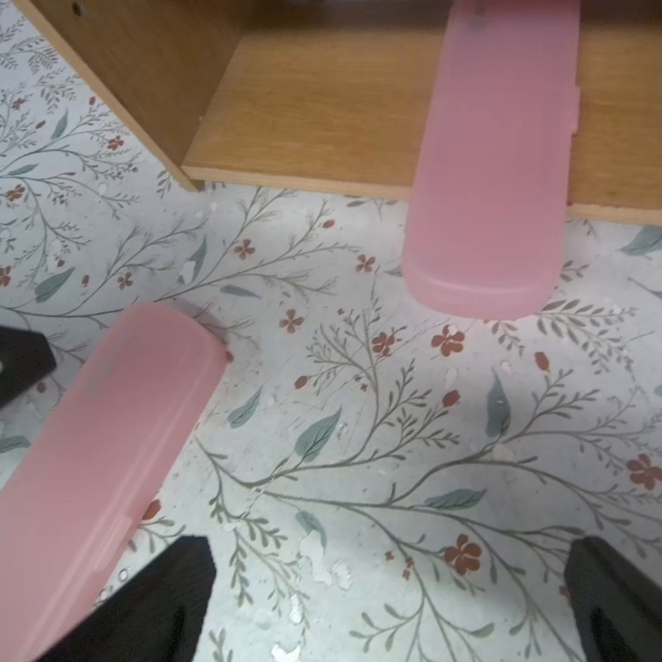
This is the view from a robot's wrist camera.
- distance camera to the pink case at (33, 567) (inches): 7.7
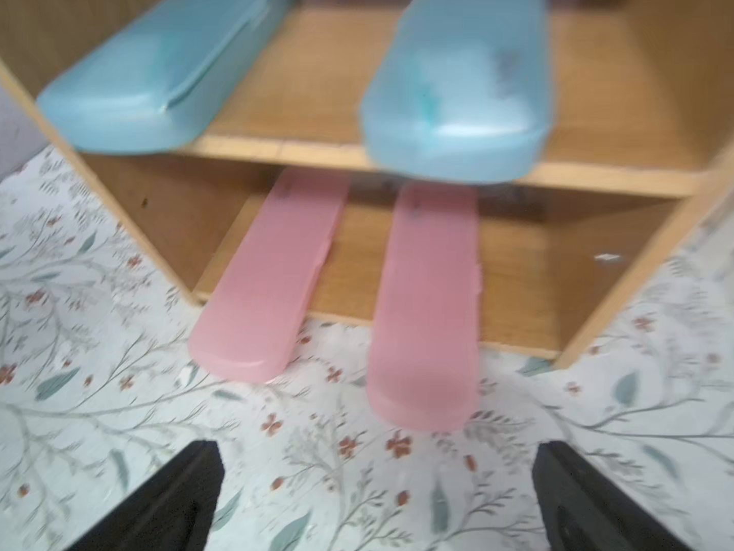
- distance camera to the pink case at (243, 335) (inches): 10.3
